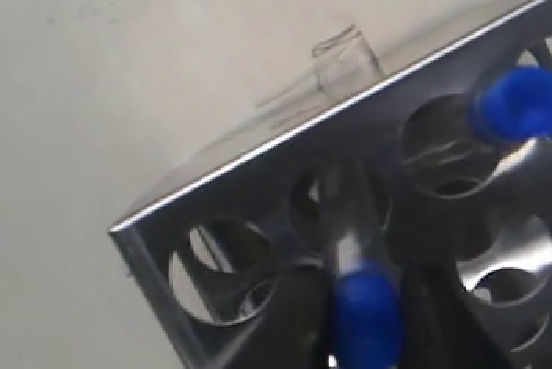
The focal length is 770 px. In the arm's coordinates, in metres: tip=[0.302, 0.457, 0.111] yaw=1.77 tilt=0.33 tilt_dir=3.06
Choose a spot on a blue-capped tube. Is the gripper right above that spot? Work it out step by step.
Blue-capped tube: pixel (366, 324)
Where the gripper would land: (367, 321)
Offset right in the image ≈ -0.001 m
Offset up in the image ≈ 0.002 m
Image right, in the arm's axes = (cos(yaw), sin(yaw)) = (cos(1.77), sin(1.77)) = (-0.198, 0.980)
Image up, in the arm's axes = (-sin(yaw), cos(yaw)) = (-0.980, -0.198)
Move = offset right · image right + offset up · image up = -0.001 · (-0.198, 0.980) + 0.002 · (-0.980, -0.198) = (-0.002, -0.001) m
Goal = tip + move = (0.302, 0.457) + (-0.002, -0.001) = (0.300, 0.456) m
Length of the move = √((-0.002)² + (-0.001)²) = 0.002 m
Lined up (within 0.02 m)? 0.002 < 0.02, so yes
